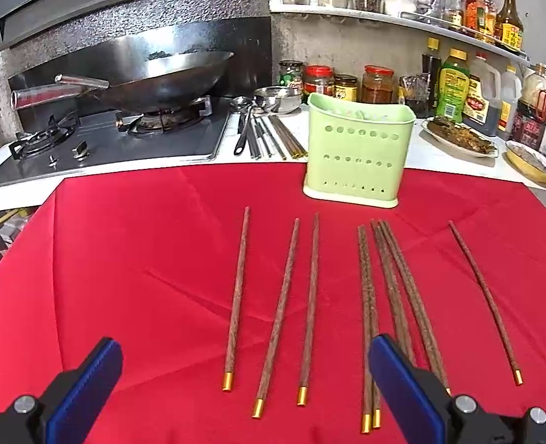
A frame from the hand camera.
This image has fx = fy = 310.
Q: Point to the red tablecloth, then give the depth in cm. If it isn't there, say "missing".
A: 126,269, 32.5cm
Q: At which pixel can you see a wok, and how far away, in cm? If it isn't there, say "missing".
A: 166,76, 50.4cm
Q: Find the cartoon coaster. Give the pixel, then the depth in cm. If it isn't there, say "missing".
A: missing
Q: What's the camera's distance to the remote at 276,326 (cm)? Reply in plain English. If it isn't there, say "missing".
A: missing
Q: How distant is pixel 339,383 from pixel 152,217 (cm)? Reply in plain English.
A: Pixel 152,217 and pixel 339,383 sit about 32.0cm from each other.
